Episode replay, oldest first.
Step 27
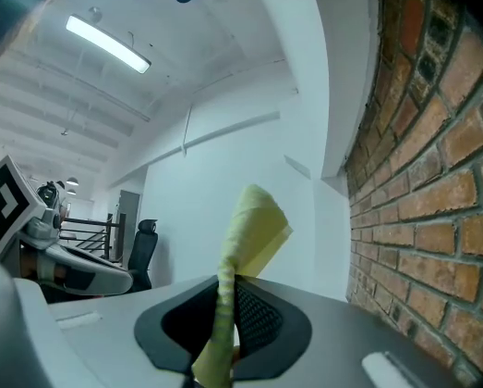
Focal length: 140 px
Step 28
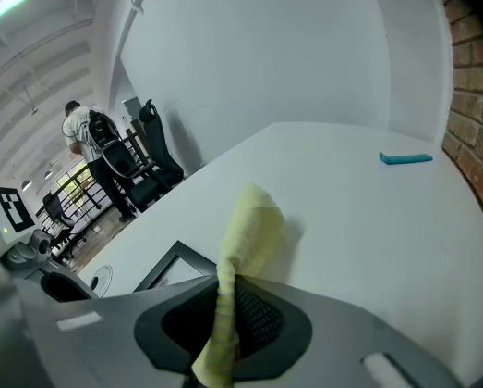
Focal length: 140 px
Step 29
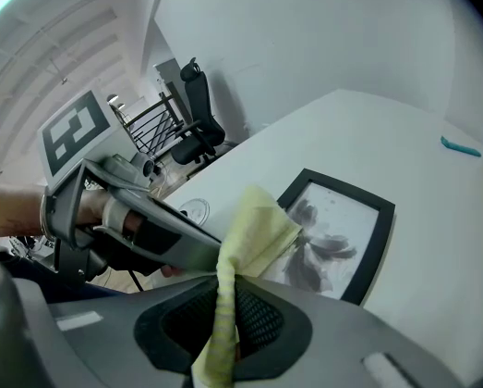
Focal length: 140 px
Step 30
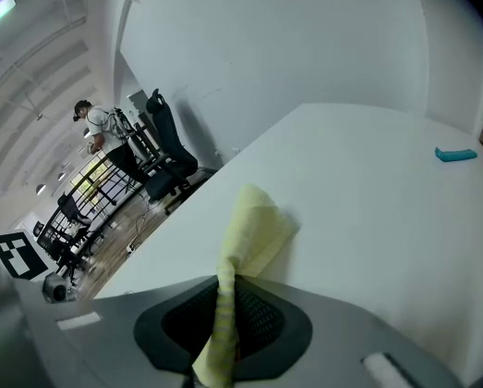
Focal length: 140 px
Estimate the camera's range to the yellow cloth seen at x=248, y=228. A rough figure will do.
0.1 metres.

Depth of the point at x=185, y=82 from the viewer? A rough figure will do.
1.0 metres.

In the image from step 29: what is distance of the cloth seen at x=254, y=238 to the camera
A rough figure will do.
0.1 metres.

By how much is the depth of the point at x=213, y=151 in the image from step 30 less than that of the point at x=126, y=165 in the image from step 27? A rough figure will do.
1.3 metres.

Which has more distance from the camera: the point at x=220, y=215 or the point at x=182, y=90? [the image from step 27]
The point at x=182, y=90.

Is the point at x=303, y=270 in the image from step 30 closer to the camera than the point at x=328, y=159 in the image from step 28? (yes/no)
Yes.

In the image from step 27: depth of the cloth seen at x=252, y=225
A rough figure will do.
0.1 metres.

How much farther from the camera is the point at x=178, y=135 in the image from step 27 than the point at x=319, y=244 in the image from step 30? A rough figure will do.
1.8 metres.

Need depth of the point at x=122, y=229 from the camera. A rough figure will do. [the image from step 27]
2.5 metres.

